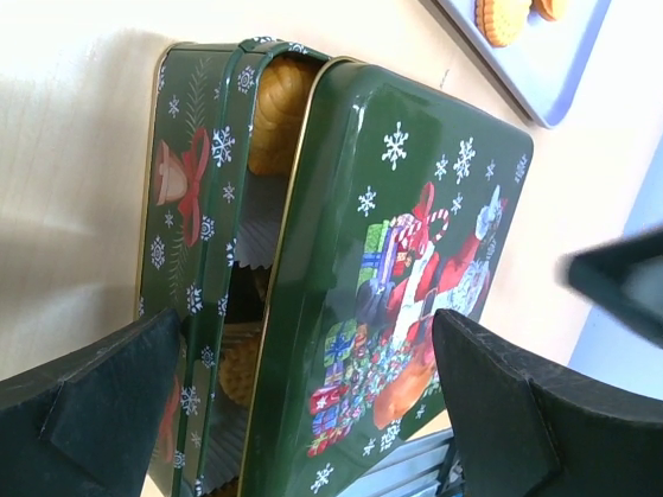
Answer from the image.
Depth comparison between pixel (429, 414) and pixel (176, 265): which is farther?
Answer:
pixel (429, 414)
What's the distance from my viewpoint to pixel (231, 242) (cm)?
Answer:
13 centimeters
what is distance of pixel (256, 317) to the camera
I need it in cm.
Answer:
16 centimeters
